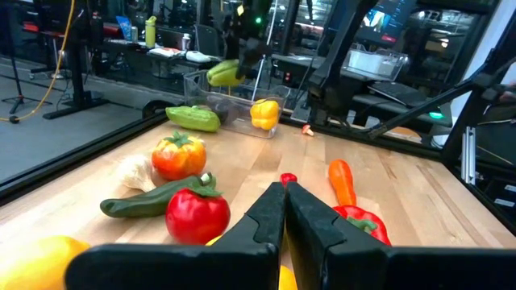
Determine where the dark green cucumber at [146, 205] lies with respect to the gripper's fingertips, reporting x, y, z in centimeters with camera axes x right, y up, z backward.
(-15.0, -5.1, -20.9)

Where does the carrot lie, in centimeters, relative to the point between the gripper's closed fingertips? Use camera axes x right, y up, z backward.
(13.4, -2.2, -36.4)

